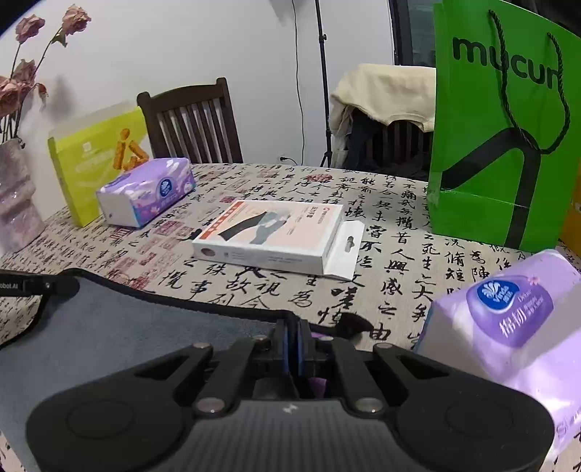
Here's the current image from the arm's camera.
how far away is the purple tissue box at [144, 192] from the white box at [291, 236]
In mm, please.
235 millimeters
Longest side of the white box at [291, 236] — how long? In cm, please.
15.6 centimeters
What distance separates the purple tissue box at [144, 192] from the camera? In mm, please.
328 millimeters
